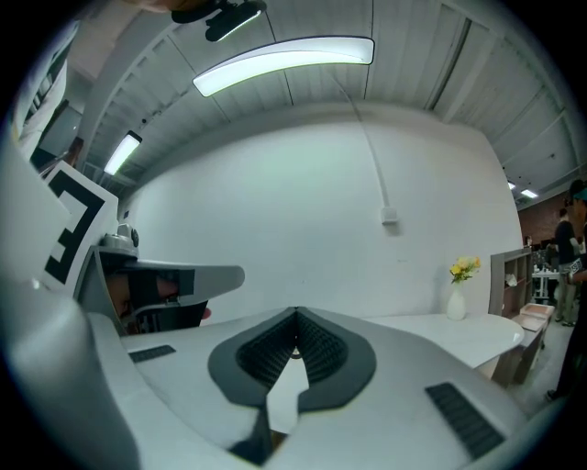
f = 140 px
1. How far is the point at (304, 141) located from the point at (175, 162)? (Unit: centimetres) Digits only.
164.4
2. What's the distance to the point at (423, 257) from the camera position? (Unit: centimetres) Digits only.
66.0
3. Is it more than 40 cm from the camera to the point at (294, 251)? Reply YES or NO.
YES
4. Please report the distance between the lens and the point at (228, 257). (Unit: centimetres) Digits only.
90.6
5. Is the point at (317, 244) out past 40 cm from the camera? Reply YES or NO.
YES
